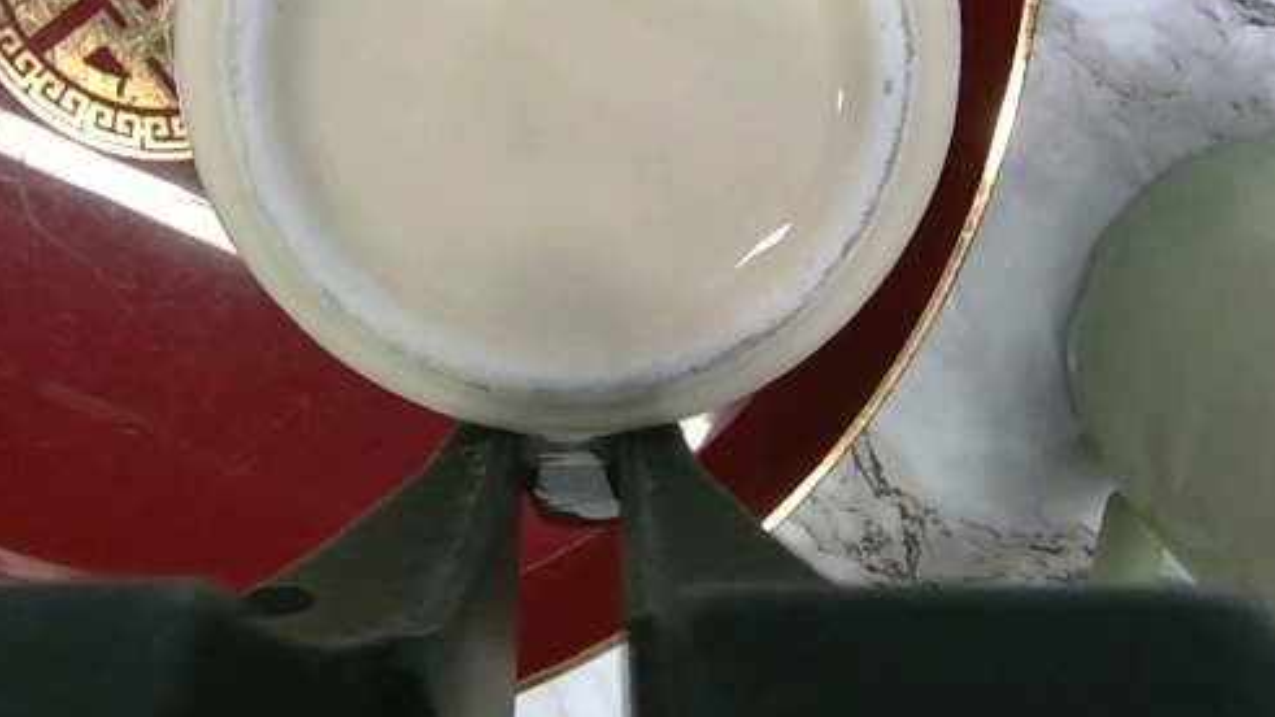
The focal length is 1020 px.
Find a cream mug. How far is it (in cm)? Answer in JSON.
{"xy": [567, 35], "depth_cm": 10.6}
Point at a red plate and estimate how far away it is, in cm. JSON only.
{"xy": [42, 377], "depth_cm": 20.2}
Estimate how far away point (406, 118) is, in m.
0.11
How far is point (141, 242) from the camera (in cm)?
19.4
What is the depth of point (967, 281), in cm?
20.4
